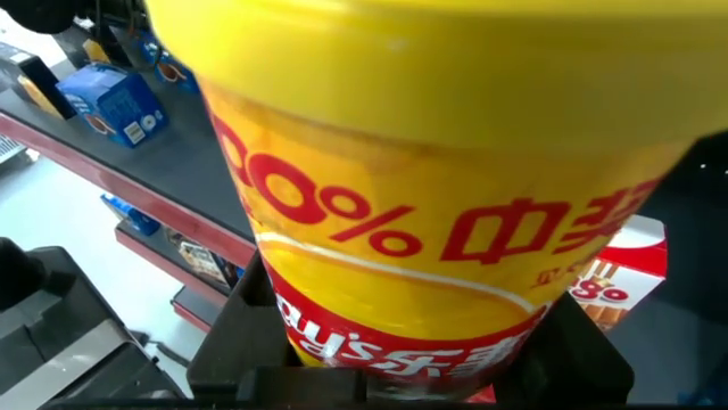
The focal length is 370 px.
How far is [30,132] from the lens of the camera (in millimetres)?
690

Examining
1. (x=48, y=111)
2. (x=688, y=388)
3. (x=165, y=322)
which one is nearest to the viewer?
(x=688, y=388)

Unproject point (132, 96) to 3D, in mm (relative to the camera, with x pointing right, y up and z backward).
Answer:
(-361, 169, -577)

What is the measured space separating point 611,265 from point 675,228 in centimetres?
23.0

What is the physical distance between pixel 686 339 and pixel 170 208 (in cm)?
60.5

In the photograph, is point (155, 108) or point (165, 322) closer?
point (155, 108)

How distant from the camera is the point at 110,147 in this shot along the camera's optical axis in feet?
2.038

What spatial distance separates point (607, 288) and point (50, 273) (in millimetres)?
702

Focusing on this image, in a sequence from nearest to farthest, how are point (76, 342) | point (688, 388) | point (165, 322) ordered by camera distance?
point (688, 388) < point (76, 342) < point (165, 322)

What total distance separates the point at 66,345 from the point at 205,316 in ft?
3.117

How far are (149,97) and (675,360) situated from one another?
2.451 feet

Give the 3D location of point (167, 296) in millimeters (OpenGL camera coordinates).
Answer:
(-815, -386, -1543)

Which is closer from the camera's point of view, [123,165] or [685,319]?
[685,319]

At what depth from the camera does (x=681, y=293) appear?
0.349m

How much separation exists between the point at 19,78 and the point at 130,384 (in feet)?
1.864

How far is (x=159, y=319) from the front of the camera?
1505 mm

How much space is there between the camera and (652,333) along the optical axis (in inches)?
13.04

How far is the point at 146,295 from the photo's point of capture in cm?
157.4

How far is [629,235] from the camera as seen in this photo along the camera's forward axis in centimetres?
24.3

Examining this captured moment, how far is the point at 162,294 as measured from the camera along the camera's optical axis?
1.564m

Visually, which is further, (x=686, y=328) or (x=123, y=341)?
(x=123, y=341)

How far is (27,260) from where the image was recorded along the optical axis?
0.522m

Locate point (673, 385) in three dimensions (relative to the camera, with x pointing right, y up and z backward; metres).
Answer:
(0.257, -0.150, -0.304)
